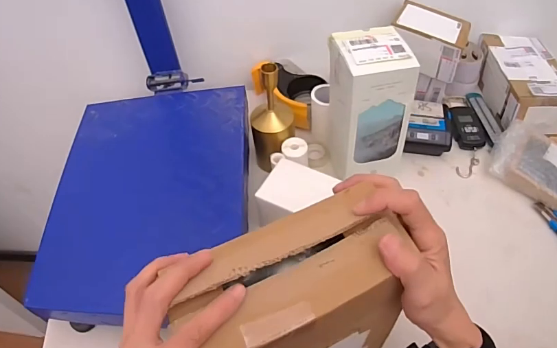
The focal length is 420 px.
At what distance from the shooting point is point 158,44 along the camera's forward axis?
0.703 metres

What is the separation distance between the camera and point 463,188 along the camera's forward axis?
2.171 ft

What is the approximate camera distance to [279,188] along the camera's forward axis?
0.584m

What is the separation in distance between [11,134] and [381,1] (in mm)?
1108

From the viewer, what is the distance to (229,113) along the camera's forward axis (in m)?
0.665

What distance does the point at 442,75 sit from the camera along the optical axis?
2.219ft

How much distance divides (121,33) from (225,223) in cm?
59.6

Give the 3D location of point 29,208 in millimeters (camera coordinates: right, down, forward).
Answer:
(-825, 122, 1234)

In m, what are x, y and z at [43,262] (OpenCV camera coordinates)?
(-0.320, 0.125, 0.508)

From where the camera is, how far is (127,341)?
284mm

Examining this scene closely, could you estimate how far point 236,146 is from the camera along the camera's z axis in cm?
62.3

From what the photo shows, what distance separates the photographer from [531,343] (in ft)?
1.602

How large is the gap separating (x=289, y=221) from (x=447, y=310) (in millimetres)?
159

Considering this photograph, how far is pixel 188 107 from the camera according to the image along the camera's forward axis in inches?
26.92

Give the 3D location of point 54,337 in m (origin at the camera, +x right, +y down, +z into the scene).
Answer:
(-0.319, 0.244, 0.519)
